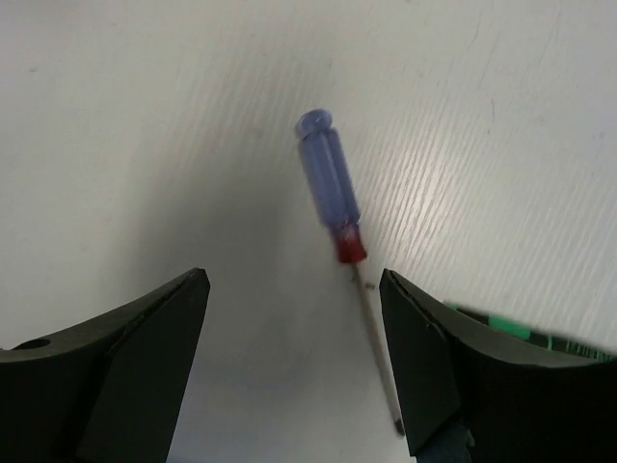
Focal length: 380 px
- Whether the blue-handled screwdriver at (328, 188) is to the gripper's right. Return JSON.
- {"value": true}
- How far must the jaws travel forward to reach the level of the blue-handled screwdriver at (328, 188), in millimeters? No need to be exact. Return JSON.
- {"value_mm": 53}
